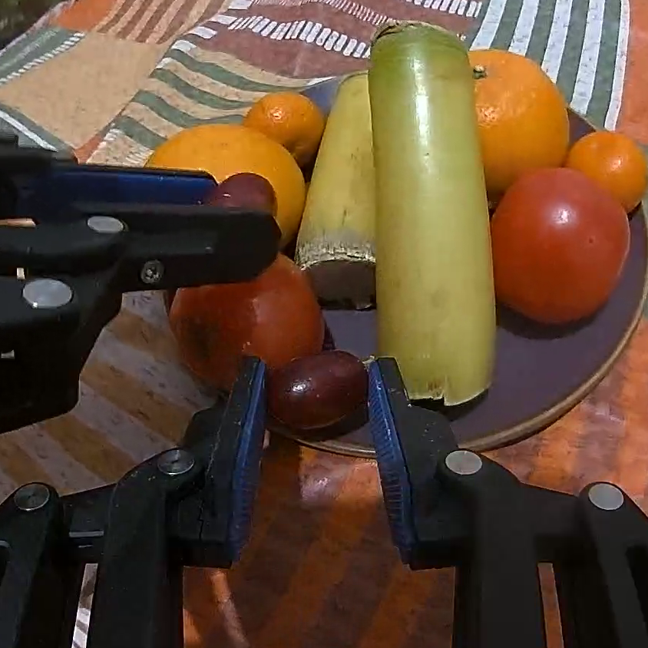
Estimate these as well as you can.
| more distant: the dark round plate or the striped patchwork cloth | the dark round plate |
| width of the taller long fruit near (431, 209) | 3 centimetres |
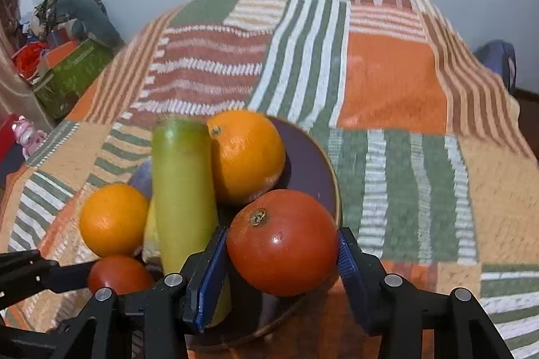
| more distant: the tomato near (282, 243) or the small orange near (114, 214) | the small orange |
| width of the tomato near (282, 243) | 5 centimetres |
